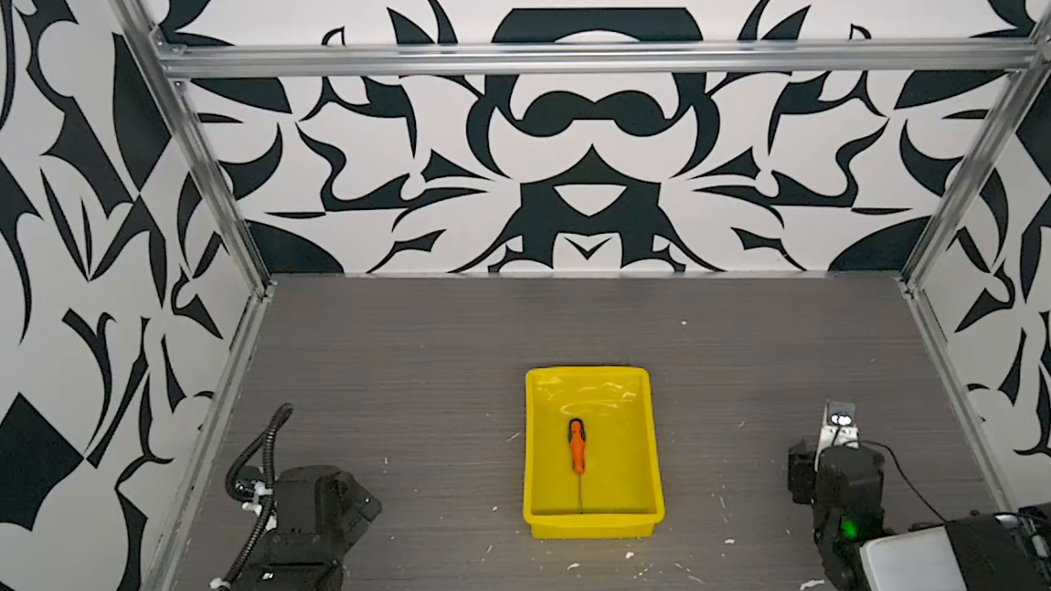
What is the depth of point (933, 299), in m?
1.267
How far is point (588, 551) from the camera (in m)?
0.917
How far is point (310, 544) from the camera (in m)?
0.651
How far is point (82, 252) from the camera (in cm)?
82.9
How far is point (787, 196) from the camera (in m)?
1.167
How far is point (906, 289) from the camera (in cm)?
125.1
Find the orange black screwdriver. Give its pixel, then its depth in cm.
(577, 430), 100.1 cm
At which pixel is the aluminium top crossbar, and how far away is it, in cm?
(513, 59), 96.9 cm
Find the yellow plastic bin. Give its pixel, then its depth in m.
(621, 499), 0.967 m
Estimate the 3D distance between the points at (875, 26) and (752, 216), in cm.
34.0
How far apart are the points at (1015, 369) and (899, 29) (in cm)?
51.3
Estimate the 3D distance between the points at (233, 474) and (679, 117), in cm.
78.2
